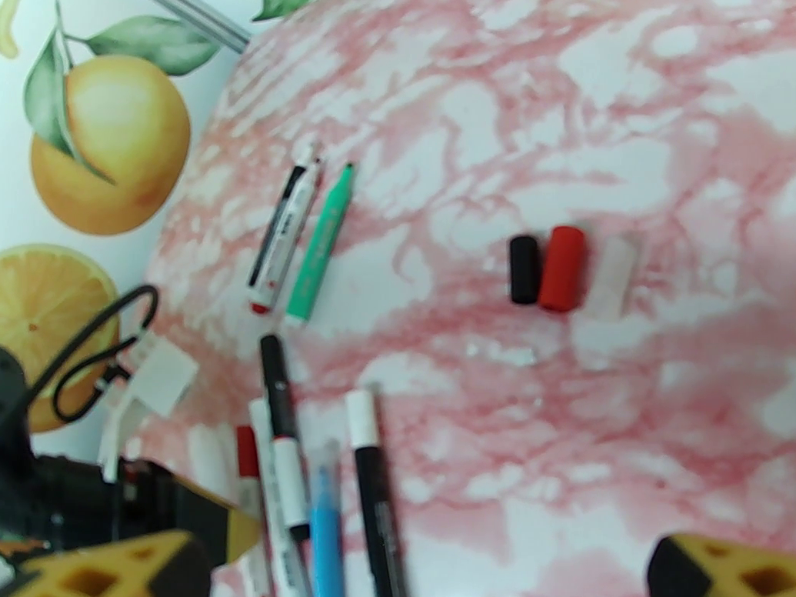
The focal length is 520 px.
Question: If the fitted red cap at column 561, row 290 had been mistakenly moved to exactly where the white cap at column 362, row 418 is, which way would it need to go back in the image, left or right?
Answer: Right

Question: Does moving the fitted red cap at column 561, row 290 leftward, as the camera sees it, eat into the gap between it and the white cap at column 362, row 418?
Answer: Yes

